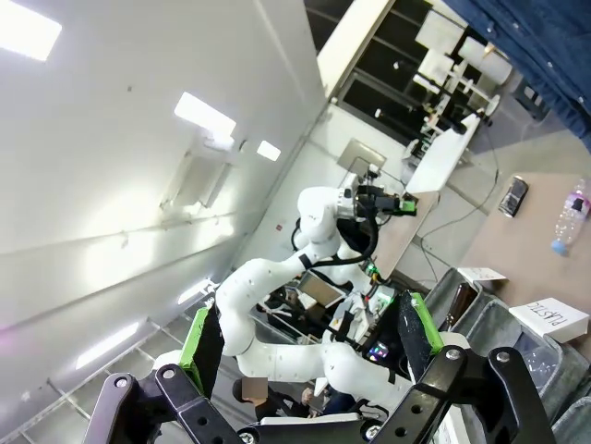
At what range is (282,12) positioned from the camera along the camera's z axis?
2694mm

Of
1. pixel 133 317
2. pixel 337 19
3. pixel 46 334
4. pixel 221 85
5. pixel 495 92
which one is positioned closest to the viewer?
pixel 46 334

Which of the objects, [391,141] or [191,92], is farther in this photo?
[391,141]

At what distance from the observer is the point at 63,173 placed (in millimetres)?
1559

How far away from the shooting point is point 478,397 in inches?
3.55

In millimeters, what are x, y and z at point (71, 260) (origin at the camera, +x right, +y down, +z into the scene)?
(-1549, 211, 1971)

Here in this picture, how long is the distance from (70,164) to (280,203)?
448.4 cm

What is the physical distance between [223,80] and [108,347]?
2.875 m

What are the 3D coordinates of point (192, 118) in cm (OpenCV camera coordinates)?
(-82.9, -88.8, 253.1)

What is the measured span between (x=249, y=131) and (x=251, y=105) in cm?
37.5

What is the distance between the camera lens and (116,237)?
2381 mm

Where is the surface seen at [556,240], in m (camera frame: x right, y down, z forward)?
(0.520, 0.022, 0.532)

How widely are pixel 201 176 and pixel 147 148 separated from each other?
101.9 centimetres

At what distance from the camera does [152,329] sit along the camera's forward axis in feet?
12.301

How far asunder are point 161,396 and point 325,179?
585.8cm

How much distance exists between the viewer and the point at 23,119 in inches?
44.00

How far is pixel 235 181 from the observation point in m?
4.117

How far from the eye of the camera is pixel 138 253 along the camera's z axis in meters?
2.839

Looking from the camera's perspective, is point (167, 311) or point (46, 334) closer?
point (46, 334)

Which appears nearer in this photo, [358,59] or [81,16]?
[81,16]

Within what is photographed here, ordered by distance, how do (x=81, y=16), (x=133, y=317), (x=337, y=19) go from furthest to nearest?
(x=337, y=19)
(x=133, y=317)
(x=81, y=16)

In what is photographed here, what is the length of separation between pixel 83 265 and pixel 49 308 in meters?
0.424

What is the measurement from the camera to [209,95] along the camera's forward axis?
254.1 centimetres
